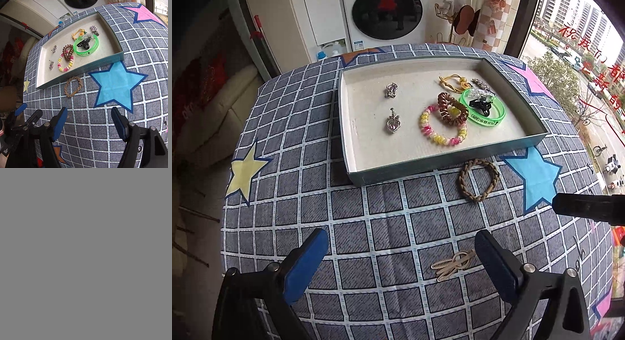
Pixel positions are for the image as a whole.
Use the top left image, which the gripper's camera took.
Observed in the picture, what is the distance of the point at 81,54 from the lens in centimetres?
20.3

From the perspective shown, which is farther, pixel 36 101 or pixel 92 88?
pixel 36 101

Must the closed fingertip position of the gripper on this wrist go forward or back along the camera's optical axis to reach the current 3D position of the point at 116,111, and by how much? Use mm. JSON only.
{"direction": "back", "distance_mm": 35}

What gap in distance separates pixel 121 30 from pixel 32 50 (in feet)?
1.875

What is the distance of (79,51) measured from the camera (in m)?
0.220

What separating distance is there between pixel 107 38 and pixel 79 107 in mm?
199

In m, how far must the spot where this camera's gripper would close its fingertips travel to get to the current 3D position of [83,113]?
0.066

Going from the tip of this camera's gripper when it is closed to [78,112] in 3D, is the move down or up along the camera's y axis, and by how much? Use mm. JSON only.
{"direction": "down", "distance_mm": 29}

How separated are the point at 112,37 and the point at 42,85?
0.825ft

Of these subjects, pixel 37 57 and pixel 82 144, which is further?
pixel 37 57

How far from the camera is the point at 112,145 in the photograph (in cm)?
13.4

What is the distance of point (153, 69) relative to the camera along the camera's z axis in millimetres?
122

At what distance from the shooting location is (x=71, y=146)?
0.600 ft

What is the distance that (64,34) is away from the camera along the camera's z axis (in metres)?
0.281

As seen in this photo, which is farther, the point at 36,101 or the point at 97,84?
the point at 36,101

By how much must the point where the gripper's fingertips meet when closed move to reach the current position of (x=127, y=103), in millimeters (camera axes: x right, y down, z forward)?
(79, -3, 15)

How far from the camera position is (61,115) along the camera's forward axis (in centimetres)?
9.2

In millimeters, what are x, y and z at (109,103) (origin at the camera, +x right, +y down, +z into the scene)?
(54, 42, 160)

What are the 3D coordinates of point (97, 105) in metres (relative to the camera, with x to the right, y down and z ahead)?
(0.030, 0.048, 0.173)

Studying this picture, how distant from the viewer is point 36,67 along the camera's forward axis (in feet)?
1.156

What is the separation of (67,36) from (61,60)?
0.369 feet

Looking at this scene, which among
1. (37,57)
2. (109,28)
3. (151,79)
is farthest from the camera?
(37,57)

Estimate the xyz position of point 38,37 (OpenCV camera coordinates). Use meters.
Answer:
(-0.782, -0.790, 1.024)

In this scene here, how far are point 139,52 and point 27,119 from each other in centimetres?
55.9

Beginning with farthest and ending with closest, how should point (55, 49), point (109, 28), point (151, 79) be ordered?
point (55, 49), point (109, 28), point (151, 79)

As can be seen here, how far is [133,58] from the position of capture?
149mm
